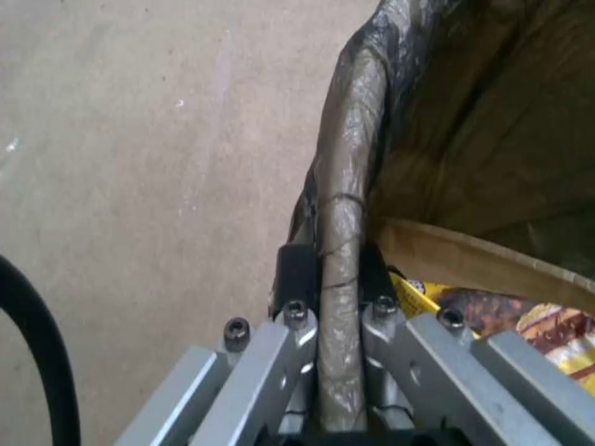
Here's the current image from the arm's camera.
1. Which is further off, point 189,109 or point 149,298?
point 189,109
2. Give the 3D distance separating point 173,176 and point 189,109. (Unit: centimetres) Just the number.
15
3. How far would I have to move to get from point 199,161 to point 297,139 in a straight line (centimetres)? Just the number.
21
4. What distance is point 452,86 from the camera at (centimetres)? Just the number.
18
5. Range to point 535,78 (centimetres)? Just the number.
17
6. Is point 297,139 less than 34 cm from the camera? Reply YES or NO.
NO.
7. Let me know the depth of point 173,176. (Unit: centimetres) Just the number.
62
